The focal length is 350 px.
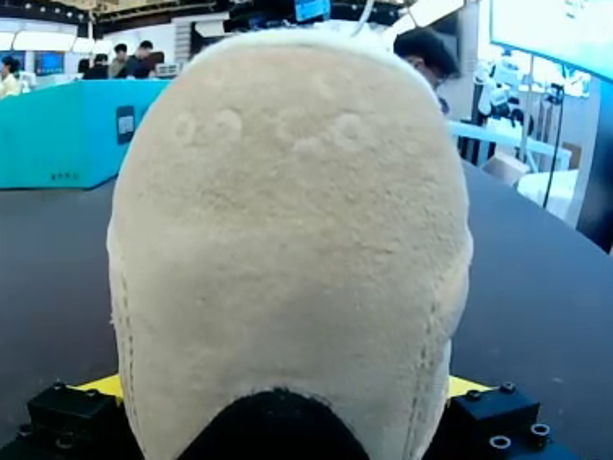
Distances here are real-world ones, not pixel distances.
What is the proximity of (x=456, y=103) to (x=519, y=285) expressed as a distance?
17.154 feet

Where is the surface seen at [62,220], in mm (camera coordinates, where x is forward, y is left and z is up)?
(279, 240, 12)

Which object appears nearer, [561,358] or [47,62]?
[561,358]

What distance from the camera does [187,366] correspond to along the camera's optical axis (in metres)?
0.052

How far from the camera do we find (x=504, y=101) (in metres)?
1.979

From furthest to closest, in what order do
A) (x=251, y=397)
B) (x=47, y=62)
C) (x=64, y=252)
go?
(x=47, y=62), (x=64, y=252), (x=251, y=397)

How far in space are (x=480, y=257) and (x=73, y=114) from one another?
1.533 ft

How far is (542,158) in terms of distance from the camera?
7.191 ft

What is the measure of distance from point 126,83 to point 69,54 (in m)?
7.952

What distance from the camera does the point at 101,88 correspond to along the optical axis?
1.182 feet

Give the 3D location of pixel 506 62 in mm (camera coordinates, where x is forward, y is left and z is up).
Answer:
(2269, -1682, 1397)

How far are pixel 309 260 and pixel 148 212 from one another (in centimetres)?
2.8

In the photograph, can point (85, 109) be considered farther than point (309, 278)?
Yes

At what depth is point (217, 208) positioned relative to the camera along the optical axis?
0.052 meters

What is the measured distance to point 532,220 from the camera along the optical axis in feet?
1.255

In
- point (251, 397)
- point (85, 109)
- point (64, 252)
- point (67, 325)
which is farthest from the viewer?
point (85, 109)

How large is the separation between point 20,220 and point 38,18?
8385 millimetres

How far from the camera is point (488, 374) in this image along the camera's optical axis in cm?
14.3

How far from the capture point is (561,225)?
1.244 feet

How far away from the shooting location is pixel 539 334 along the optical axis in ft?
0.562

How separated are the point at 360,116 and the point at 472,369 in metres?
0.148

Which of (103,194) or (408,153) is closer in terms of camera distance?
(408,153)

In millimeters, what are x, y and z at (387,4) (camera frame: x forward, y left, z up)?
(5690, -1690, 4526)
